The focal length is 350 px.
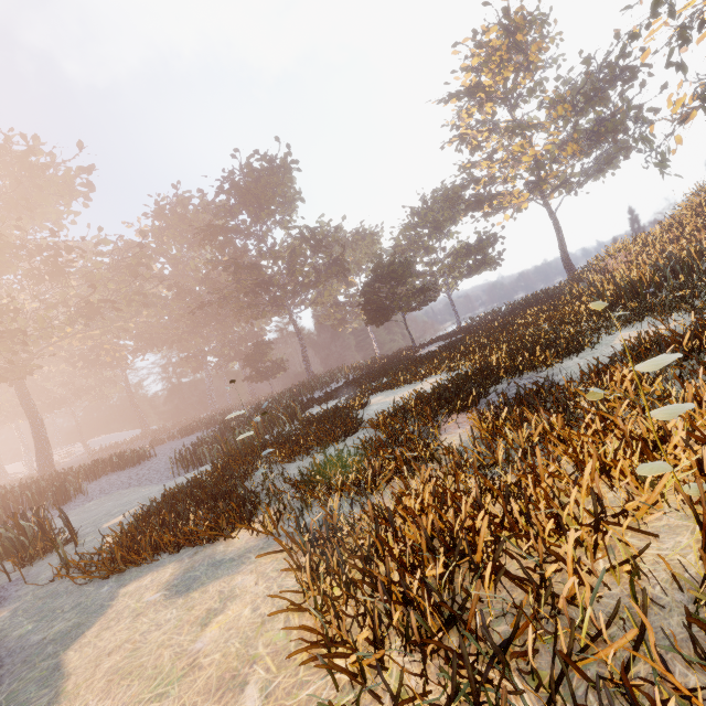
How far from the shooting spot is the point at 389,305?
102 ft

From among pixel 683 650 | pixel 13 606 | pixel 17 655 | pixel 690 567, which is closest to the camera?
pixel 683 650

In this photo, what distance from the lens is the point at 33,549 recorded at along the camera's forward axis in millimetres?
9008

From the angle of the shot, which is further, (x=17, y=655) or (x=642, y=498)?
(x=17, y=655)

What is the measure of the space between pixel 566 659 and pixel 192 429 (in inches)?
1624

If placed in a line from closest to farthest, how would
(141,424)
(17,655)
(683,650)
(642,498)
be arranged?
(683,650) → (642,498) → (17,655) → (141,424)

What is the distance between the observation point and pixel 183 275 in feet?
188

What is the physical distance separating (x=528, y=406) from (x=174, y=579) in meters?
6.14

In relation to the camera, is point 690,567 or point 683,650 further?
point 690,567

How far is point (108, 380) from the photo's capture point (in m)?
58.3

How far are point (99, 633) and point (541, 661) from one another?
4.77 meters

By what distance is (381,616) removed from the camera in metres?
2.52

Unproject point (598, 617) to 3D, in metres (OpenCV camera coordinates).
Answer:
(1.46, 1.58, 2.11)

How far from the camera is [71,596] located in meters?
5.52

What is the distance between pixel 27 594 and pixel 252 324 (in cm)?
3979

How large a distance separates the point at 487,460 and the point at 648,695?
368 centimetres

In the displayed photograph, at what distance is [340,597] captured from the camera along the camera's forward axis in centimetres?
309

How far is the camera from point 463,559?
2.82m

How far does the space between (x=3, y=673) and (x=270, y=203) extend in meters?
40.3

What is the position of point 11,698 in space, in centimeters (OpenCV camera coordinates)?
(-336, 341, 348)

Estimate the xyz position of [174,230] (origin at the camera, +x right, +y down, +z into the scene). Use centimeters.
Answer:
(-2705, -1867, 5359)

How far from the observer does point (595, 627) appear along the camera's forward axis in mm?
1944

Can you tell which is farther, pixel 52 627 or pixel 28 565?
pixel 28 565
